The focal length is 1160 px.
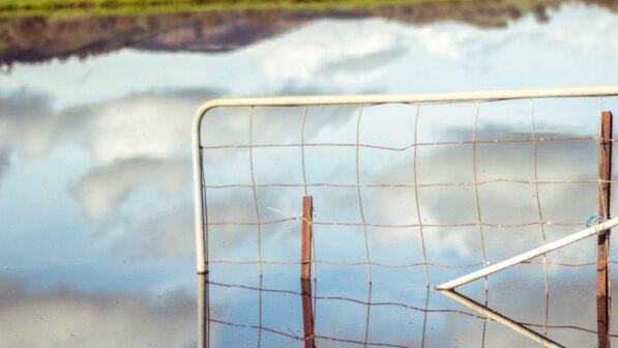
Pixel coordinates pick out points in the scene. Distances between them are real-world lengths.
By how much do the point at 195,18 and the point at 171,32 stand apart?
16.7 feet

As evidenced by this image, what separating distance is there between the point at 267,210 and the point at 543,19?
2390cm

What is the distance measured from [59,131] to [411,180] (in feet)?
21.1

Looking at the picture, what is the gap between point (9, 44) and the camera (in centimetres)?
3090

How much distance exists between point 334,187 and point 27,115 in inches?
307

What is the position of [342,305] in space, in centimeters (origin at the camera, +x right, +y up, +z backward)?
(27, -104, -934)

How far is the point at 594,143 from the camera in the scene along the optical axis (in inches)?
611

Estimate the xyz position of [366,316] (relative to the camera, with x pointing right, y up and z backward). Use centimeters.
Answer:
(45, -110, -903)

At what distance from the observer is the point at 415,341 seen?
845cm

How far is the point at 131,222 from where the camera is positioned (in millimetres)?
12305

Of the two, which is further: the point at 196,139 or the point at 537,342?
the point at 196,139

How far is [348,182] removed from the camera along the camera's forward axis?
13.8 metres

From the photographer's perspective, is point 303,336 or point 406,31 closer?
point 303,336

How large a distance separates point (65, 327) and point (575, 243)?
483cm

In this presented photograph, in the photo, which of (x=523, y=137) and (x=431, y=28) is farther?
(x=431, y=28)

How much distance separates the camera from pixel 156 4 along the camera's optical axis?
4304 cm

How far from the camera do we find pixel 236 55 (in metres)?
26.9

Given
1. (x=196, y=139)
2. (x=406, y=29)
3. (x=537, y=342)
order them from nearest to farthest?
(x=537, y=342)
(x=196, y=139)
(x=406, y=29)

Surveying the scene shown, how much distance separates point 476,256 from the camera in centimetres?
1044

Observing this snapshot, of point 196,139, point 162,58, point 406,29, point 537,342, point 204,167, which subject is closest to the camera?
point 537,342

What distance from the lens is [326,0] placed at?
4442 centimetres

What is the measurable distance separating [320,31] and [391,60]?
745 cm

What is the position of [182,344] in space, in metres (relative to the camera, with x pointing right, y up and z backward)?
(-0.91, -1.23, -8.60)
